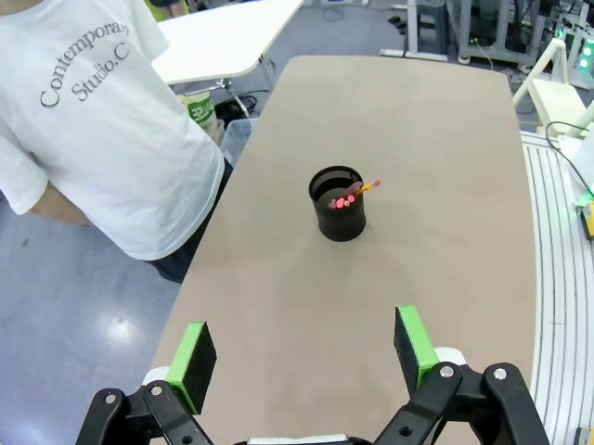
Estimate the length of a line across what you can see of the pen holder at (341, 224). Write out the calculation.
Actual size: about 12.3 cm
Opposite edges: (334, 166), (340, 241)
Size in pixels = sqrt((340 - 334)^2 + (241 - 166)^2) = 75 px
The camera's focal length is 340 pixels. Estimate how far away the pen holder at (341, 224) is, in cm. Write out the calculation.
Distance = focal length * actual size / size in pixels = 340 * 12.3 / 75 = 55.8 cm
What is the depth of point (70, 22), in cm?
39.6
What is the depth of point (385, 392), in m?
0.429
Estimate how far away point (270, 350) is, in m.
0.494
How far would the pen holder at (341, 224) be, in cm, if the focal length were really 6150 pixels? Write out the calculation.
Distance = focal length * actual size / size in pixels = 6150 * 12.3 / 75 = 1008.6 cm
